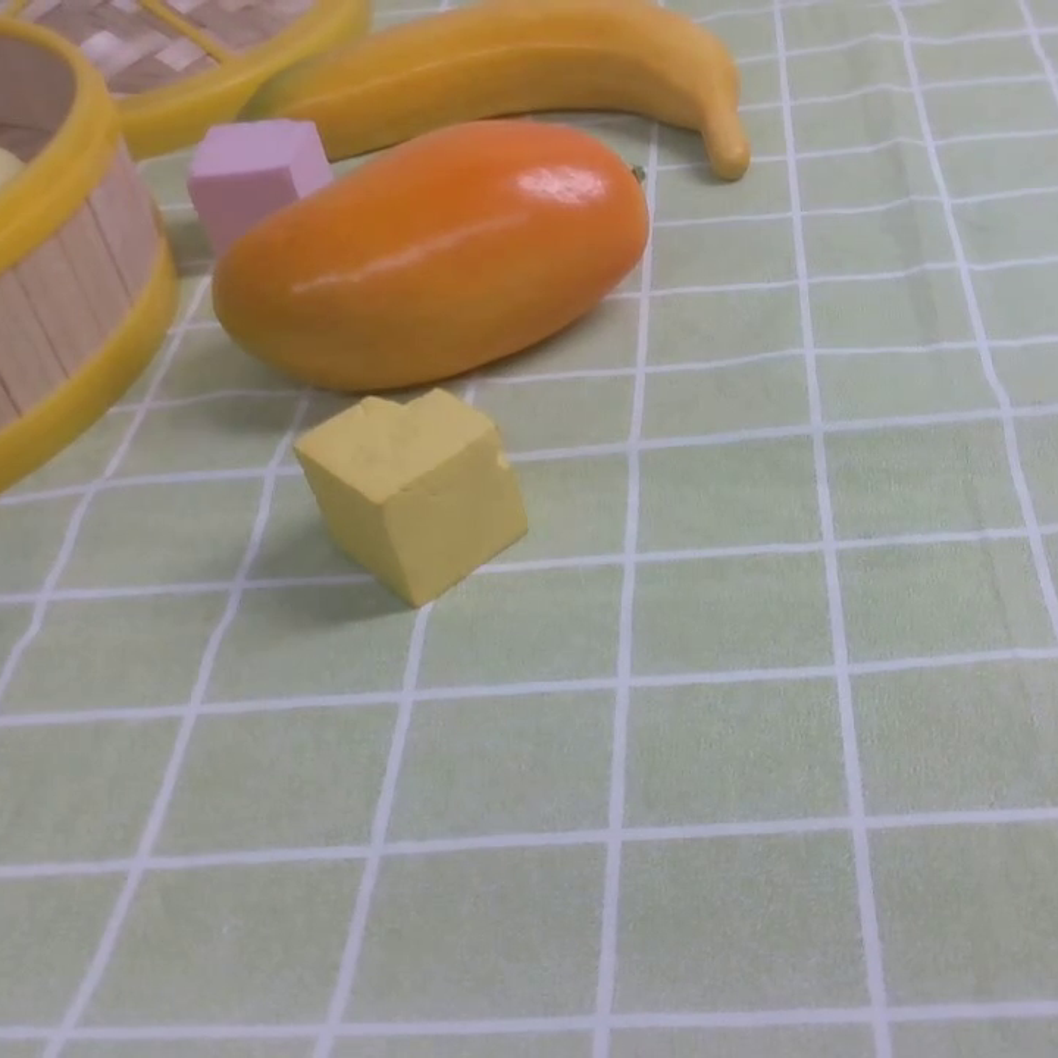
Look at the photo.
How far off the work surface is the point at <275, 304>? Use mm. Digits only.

33

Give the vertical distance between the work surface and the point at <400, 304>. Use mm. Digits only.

31

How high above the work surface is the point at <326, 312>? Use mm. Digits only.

32

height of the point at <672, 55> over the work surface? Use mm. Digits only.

26

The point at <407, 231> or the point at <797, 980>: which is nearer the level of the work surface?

point at <797, 980>

